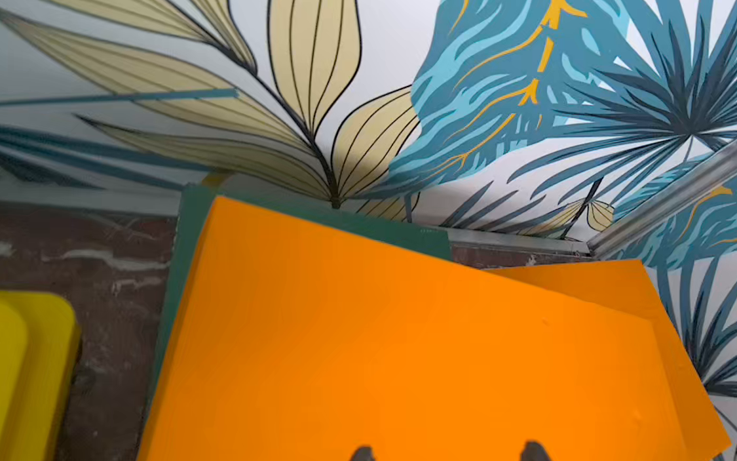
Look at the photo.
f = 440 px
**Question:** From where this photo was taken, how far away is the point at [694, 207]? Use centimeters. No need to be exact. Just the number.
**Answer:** 65

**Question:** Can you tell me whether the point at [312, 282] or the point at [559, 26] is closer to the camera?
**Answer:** point at [312, 282]

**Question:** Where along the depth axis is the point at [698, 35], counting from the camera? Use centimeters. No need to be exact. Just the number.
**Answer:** 41

